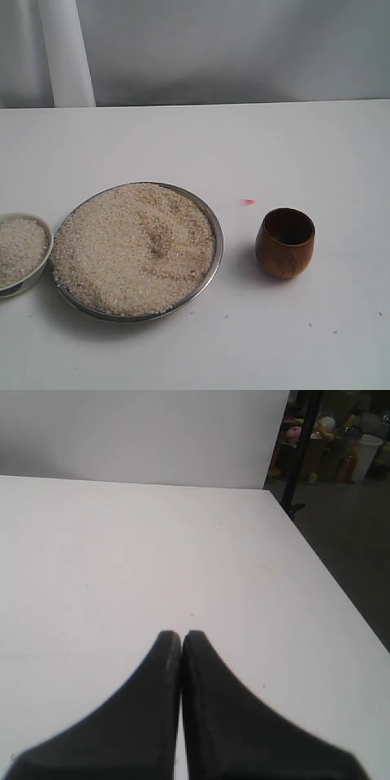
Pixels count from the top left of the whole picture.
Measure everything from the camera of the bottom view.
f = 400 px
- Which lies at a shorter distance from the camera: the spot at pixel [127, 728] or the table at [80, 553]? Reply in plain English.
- The spot at pixel [127, 728] is the nearer one.
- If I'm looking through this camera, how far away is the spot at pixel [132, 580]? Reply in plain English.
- Looks like 17.8 inches.
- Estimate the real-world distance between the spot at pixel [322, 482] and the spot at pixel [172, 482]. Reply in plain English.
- Somewhere around 119.2 inches.
